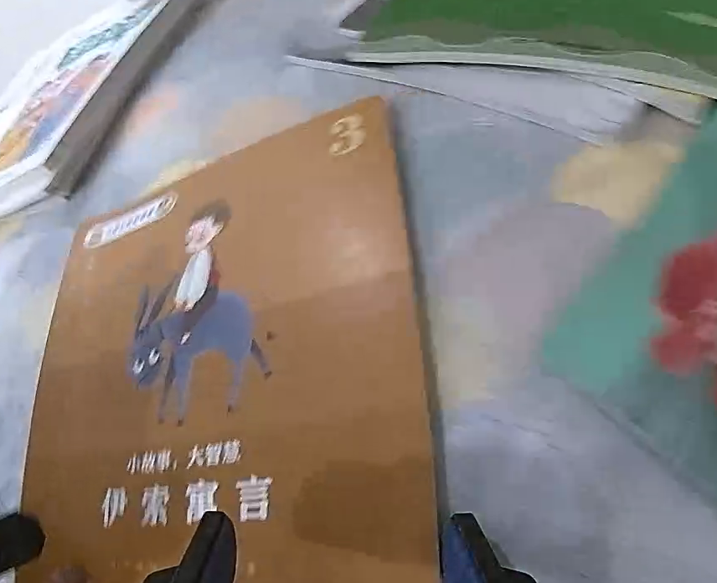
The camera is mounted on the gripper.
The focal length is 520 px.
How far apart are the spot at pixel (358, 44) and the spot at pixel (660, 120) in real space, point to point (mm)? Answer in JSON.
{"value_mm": 122}

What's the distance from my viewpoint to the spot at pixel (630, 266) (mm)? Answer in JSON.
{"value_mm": 117}

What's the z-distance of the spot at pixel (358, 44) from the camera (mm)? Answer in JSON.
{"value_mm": 201}

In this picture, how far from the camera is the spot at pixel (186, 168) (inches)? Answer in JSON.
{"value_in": 8.3}

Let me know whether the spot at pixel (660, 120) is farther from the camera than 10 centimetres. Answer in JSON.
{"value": true}

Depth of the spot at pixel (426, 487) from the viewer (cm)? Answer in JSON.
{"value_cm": 11.0}

